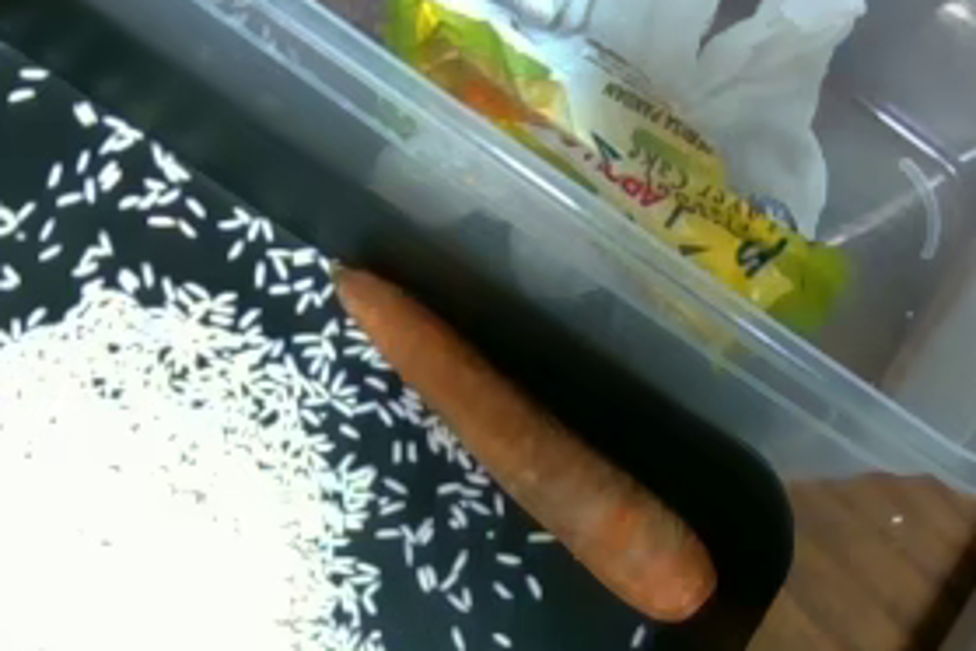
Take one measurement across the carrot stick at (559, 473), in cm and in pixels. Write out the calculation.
True size ≈ 12.8 cm
Endpoints: (345, 271), (699, 605)
Size in the image = √((699 - 345)² + (605 - 271)²) = 487 px
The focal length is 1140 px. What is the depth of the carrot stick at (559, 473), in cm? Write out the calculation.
Depth = focal length · true size / size in the image = 1140 · 12.8 / 487 = 30.0 cm
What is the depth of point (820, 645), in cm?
32.4
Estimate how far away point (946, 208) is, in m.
0.34
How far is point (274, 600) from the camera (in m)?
0.30
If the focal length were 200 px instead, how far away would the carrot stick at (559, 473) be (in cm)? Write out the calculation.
Depth = focal length · true size / size in the image = 200 · 12.8 / 487 = 5.3 cm
